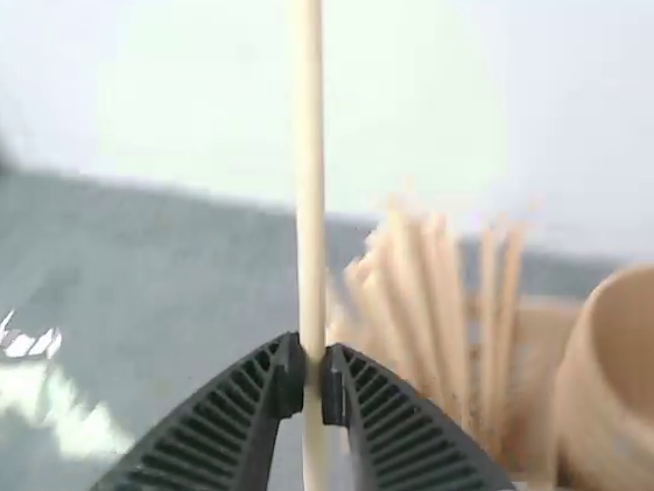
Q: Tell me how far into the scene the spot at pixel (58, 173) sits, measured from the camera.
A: Approximately 52.4 cm.
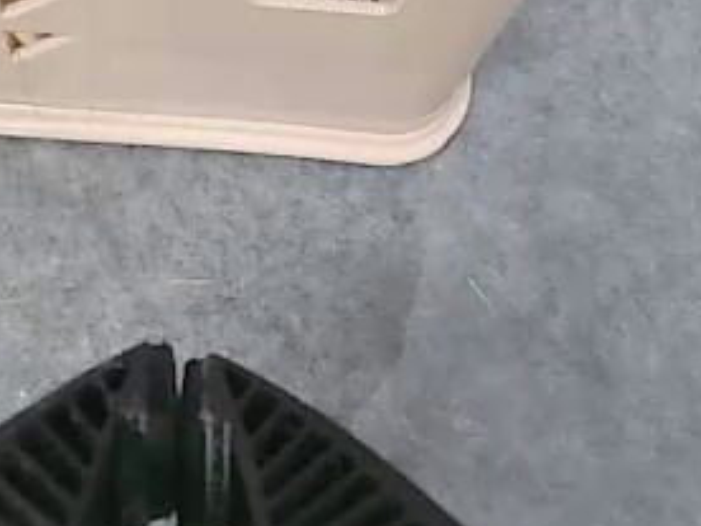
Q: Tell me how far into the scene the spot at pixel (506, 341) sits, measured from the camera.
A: Approximately 22.5 cm.
